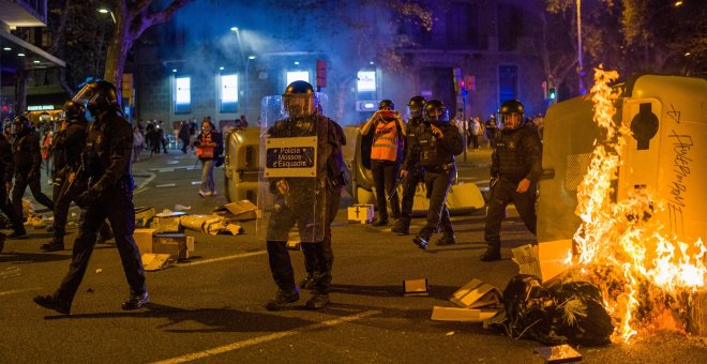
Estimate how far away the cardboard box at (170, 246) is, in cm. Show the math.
Opposite edges: (152, 247), (187, 247)
Actual span: about 38.9 cm
Span in the image = 187 - 152 = 35 px
Focal length: about 710 px
Depth = focal length * actual span / span in the image = 710 * 38.9 / 35 = 789.1 cm
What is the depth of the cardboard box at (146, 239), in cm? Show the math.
Opposite edges: (144, 228), (144, 254)
Actual span: about 28.9 cm
Span in the image = 254 - 228 = 26 px
Depth = focal length * actual span / span in the image = 710 * 28.9 / 26 = 789.2 cm
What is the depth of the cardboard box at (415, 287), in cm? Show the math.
Opposite edges: (402, 286), (428, 286)
Actual span: about 22.9 cm
Span in the image = 428 - 402 = 26 px
Depth = focal length * actual span / span in the image = 710 * 22.9 / 26 = 625.3 cm
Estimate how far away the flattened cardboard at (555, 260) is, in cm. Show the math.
Opposite edges: (547, 241), (547, 281)
Actual span: about 31.3 cm
Span in the image = 281 - 241 = 40 px
Depth = focal length * actual span / span in the image = 710 * 31.3 / 40 = 555.6 cm
